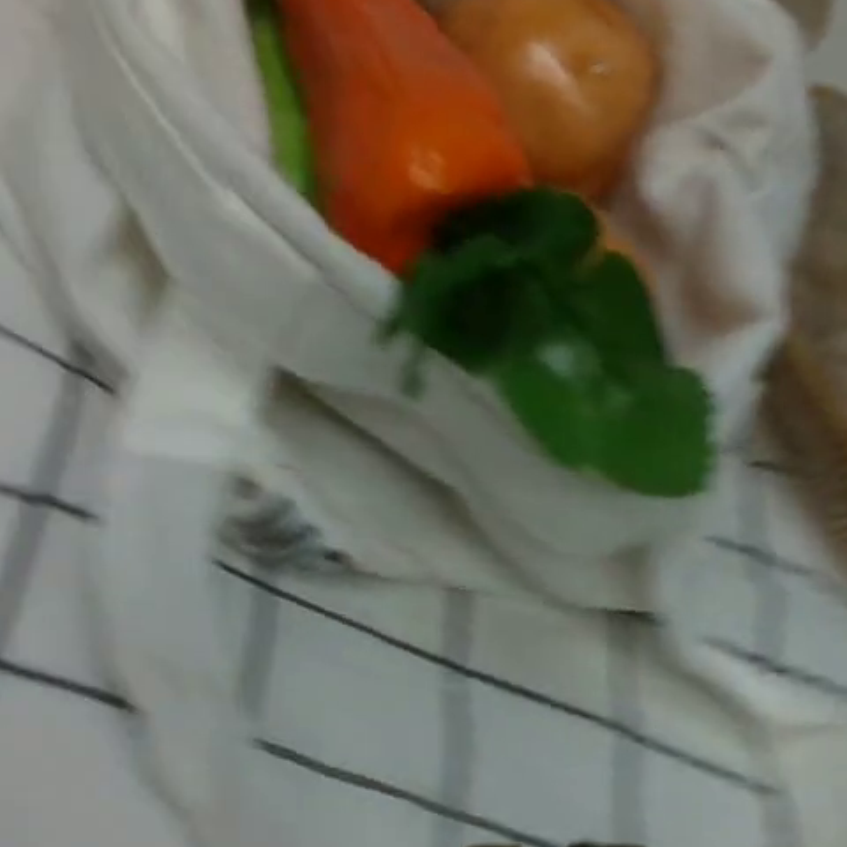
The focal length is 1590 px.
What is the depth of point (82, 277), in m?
0.306
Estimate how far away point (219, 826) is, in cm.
26.8
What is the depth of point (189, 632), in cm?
27.4
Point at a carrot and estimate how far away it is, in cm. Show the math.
Location: (417, 150)
Opposite edges: (310, 136), (447, 38)
Span in pixels = √((447 − 310)² + (136 − 38)²) = 168 px
Physical span ≈ 3.2 cm
Distance from the camera = focal length × physical span ÷ span in pixels = 1590 × 3.2 ÷ 168 = 30.3 cm
